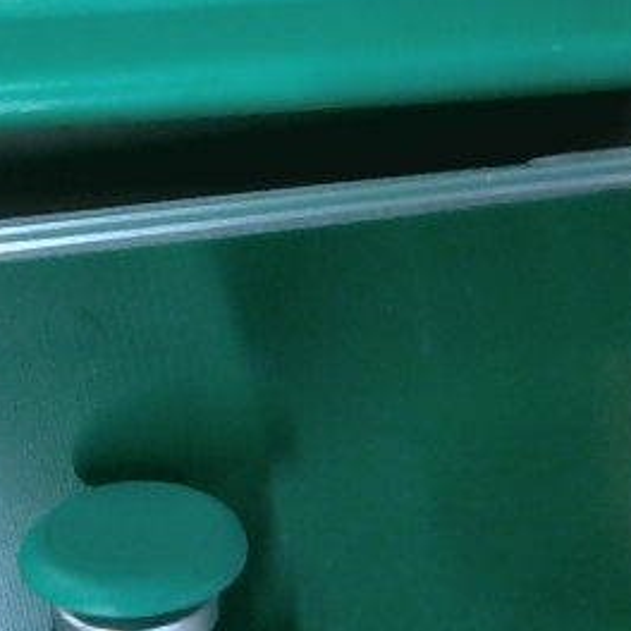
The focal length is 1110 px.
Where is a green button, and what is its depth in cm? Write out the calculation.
Pixel: (127, 550)
Endpoints: (22, 552), (244, 552)
Size in pixels = 244 - 22 = 222 px
True size ≈ 3.7 cm
Distance = focal length · true size / size in pixels = 1110 · 3.7 / 222 = 18.5 cm
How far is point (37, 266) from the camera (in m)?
0.192
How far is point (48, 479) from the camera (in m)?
0.203
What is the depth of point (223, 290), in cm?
19.2
